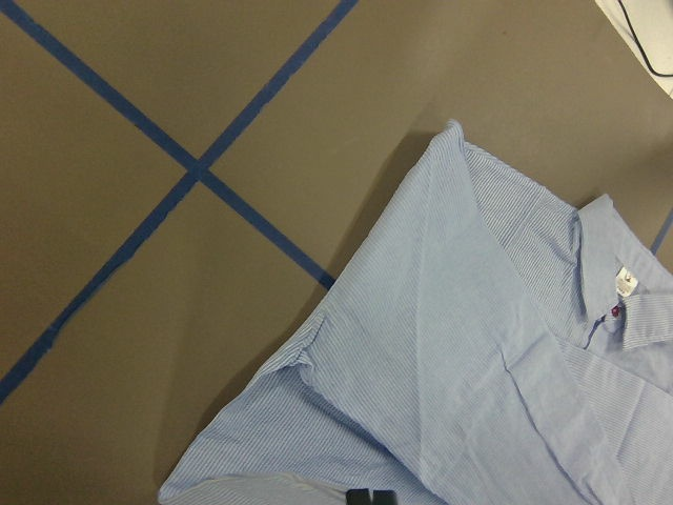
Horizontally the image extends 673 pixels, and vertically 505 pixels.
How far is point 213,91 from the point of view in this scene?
1.146 ft

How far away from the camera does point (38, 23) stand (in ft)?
1.011

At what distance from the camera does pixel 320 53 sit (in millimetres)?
381

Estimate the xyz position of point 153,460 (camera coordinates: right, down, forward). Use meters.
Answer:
(-0.123, 0.137, 0.327)

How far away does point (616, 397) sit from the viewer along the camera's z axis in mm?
490

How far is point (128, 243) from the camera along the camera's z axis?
0.325 m

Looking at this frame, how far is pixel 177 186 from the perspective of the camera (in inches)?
13.30

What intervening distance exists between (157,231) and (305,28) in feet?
0.629

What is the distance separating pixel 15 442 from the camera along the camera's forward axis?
297mm

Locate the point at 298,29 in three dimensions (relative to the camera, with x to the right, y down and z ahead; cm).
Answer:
(-3.0, -17.3, 37.5)

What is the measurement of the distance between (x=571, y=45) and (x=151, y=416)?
50.0 cm

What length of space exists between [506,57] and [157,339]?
0.386m

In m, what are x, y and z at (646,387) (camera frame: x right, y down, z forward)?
(0.321, 0.138, 0.506)

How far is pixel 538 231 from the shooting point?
461 mm

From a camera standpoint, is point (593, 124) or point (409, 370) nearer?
point (409, 370)

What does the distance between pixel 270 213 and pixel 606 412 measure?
38.6cm

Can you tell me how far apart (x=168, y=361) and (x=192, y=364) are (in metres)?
0.016

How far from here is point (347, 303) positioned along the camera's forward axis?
0.379 metres

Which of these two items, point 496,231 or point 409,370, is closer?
point 409,370

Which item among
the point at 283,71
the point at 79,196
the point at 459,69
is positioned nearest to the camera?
the point at 79,196

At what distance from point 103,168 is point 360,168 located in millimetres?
186

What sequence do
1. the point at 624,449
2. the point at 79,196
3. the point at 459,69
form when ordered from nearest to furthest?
the point at 79,196
the point at 459,69
the point at 624,449
